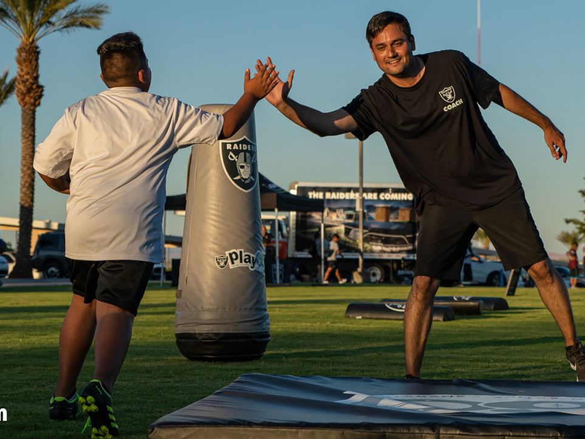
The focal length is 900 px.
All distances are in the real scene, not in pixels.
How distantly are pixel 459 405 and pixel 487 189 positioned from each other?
5.86 feet

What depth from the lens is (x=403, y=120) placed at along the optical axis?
510cm

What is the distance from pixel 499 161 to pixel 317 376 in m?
1.66

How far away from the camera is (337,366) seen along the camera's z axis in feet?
21.4

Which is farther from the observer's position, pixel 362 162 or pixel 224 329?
pixel 362 162

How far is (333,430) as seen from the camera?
2954 millimetres

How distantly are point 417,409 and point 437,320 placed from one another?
8.01 meters

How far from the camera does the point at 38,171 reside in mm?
4317

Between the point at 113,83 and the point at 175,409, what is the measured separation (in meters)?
1.66

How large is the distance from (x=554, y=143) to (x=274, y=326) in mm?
5848

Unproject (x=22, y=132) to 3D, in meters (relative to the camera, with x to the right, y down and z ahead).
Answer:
(-10.38, -3.34, 34.70)

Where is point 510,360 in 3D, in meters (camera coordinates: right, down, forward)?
(1.71, 1.10, 7.01)

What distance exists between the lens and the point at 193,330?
6.61 metres

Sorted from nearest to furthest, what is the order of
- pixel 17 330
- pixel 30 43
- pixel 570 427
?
pixel 570 427 < pixel 17 330 < pixel 30 43

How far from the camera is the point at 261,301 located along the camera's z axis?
682 centimetres

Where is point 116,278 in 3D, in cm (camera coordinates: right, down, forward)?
(-80, 27, 410)

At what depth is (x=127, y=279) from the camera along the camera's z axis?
4101mm

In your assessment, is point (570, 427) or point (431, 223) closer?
point (570, 427)

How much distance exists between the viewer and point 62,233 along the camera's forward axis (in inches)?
1474

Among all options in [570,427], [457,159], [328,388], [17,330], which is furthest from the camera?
[17,330]

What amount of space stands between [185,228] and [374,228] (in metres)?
30.8

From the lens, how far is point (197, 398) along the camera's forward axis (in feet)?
16.3

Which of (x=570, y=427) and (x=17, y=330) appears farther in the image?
(x=17, y=330)
